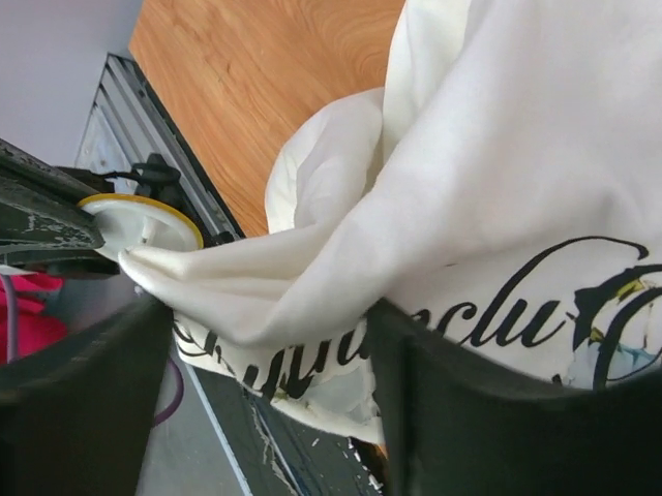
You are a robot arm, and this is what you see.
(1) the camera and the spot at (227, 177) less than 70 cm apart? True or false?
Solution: True.
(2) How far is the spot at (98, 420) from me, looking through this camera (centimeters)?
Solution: Around 8.4 cm.
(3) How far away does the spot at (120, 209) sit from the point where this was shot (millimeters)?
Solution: Around 129 mm.
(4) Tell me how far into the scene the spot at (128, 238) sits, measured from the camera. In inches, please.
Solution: Around 5.5 in.
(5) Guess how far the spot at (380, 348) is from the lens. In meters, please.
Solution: Around 0.122 m.
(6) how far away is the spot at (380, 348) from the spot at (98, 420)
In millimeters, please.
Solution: Around 71 mm.
